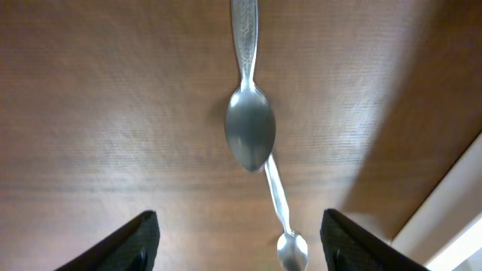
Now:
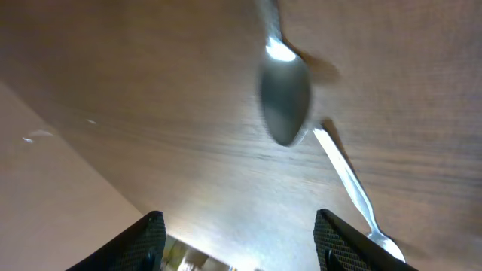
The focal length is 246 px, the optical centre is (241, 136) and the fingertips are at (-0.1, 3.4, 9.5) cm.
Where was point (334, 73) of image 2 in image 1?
[288, 111]
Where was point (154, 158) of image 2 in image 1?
out of view
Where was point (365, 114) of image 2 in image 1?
[301, 139]
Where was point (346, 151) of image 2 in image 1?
[280, 170]
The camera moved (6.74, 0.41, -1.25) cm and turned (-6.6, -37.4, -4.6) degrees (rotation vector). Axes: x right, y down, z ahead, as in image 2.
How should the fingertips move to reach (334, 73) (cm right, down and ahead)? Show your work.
Same point in image 1: (288, 111)
Lens distortion: small
Corrected for the turn = (288, 111) rotated by (6.6, 37.4, 4.6) degrees = (526, 76)
Disparity in x = 526 − 334 = 192 px
Pixels from centre = 526 − 241 = 285 px
Depth = (focal length × move right − pixels from centre × move ahead) / disparity = (246 × 6.74 − 285 × (-1.25)) / 192 = (1658.04 − (-356.25)) / 192 = 2014.29 / 192 = 10.5 cm
Right of the camera = (x − centre x) × depth / focal length = (334 − 241) × 10.5 / 246 = 4.0 cm
Down from the camera = (y − centre y) × depth / focal length = (73 − 136) × 10.5 / 246 = -2.7 cm
From the fingertips = (right, down, depth) − fingertips = (4.0, -2.7, 10.5) − (-0.1, 3.4, 9.5) = (4.1, -6.1, 1.0) cm
Is that point where the fingertips would close? no
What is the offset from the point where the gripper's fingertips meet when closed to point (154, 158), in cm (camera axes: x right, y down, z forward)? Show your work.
Same point in image 1: out of view, so can't triangulate
Depth by eye ≈ 30.3 cm
Right of the camera ≈ -10.9 cm
Down from the camera ≈ 2.8 cm
From the fingertips = (right, down, depth) − fingertips = (-10.9, 2.8, 30.3) − (-0.1, 3.4, 9.5) = (-10.8, -0.6, 20.8) cm
Is that point where the fingertips would close? no
